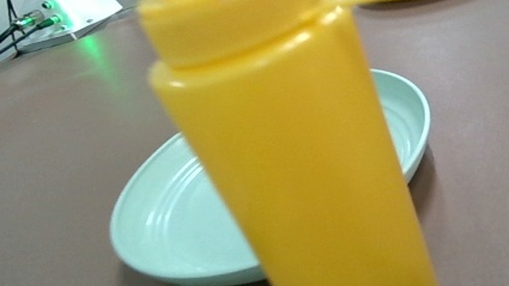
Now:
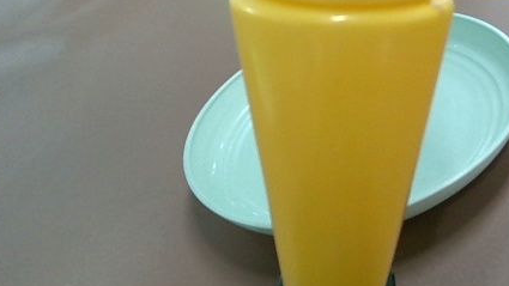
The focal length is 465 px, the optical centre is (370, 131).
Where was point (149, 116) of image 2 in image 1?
[59, 216]
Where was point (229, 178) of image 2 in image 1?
[162, 248]
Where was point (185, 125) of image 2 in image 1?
[102, 215]
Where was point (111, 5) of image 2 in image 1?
out of view
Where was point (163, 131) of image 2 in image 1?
[78, 225]
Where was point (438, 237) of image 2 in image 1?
hidden
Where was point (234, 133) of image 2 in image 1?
[160, 208]
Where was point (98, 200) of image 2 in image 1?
out of view
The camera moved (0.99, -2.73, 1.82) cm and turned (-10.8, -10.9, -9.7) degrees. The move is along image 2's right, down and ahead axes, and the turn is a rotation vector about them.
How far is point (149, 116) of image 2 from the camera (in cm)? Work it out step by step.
Same point in image 1: (59, 216)
Lens distortion: small
Corrected for the turn = (59, 216) rotated by (10.8, 10.9, 9.7) degrees = (173, 83)
Disparity in y = 83 − 116 = -33 px
Pixels from centre = 83 − 131 = -48 px
Depth = (focal length × move down − pixels from centre × move ahead) / disparity = (465 × (-2.73) − (-48) × 1.82) / (-33) = (-1269.45 − (-87.36)) / (-33) = -1182.09 / (-33) = 35.8 cm
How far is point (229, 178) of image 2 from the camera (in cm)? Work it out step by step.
Same point in image 1: (162, 248)
Lens distortion: small
Corrected for the turn = (162, 248) rotated by (10.8, 10.9, 9.7) degrees = (256, 128)
Disparity in y = 128 − 178 = -50 px
Pixels from centre = 128 − 131 = -3 px
Depth = (focal length × move down − pixels from centre × move ahead) / disparity = (465 × (-2.73) − (-3) × 1.82) / (-50) = (-1269.45 − (-5.46)) / (-50) = -1263.99 / (-50) = 25.3 cm
